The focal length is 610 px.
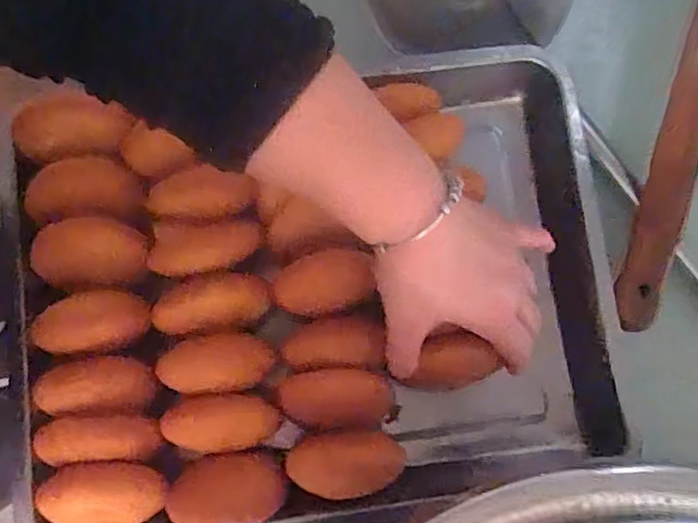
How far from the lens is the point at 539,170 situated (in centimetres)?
51.2

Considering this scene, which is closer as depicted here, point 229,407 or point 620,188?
point 229,407

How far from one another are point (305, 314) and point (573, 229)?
0.780 feet

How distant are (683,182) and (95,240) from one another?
447 millimetres

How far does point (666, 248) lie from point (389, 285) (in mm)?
243

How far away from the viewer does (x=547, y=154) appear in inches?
19.90

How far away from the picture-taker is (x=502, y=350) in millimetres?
397

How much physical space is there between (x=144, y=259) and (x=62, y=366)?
0.09m

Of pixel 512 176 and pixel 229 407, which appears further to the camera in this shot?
pixel 512 176

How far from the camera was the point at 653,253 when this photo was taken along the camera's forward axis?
474 mm

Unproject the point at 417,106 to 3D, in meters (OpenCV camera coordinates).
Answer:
(0.050, -0.113, 0.443)

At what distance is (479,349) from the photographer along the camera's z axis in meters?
0.40

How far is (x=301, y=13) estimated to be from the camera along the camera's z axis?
1.033ft

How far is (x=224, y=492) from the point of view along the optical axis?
40.7cm

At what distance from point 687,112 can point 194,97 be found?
0.39 metres

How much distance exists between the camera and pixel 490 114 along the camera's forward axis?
510 mm

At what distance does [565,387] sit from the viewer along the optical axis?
0.48 metres

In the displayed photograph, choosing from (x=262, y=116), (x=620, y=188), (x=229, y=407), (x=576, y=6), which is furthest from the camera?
(x=576, y=6)

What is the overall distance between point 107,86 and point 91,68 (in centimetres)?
1.2

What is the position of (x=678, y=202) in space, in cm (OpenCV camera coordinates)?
(25.6, -4.6, 47.1)

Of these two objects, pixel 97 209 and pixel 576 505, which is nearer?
pixel 576 505

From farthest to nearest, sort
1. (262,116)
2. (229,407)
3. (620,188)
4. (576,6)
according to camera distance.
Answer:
(576,6) > (620,188) > (229,407) > (262,116)

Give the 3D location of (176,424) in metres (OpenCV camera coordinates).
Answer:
(-0.117, 0.111, 0.411)
